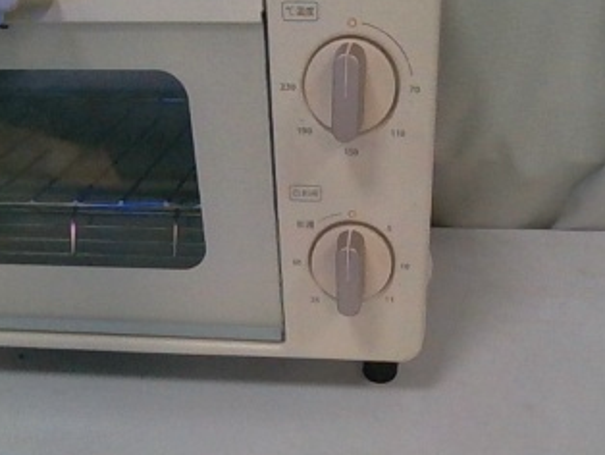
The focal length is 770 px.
To fit around the knob at (349, 74), the fingers should spread 3.5 centimetres.
